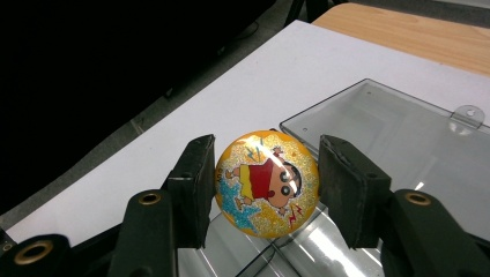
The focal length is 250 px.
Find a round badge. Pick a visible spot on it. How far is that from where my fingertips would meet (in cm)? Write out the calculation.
Where the fingertips would meet: pixel (264, 152), depth ~ 11.2 cm
Round badge: pixel (267, 180), depth ~ 8.9 cm
Ahead = object depth - fingertip depth = 8.9 - 11.2 = -2.3 cm
Right of the fingertips ~ -0.1 cm
Down from the fingertips ~ 0.9 cm
Straight-line distance = sqrt(ahead**2 + right**2 + down**2) = sqrt((-2.3)**2 + (-0.1)**2 + 0.9**2) = 2.5 cm
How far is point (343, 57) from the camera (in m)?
0.296
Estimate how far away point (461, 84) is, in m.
0.228
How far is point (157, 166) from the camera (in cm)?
28.2
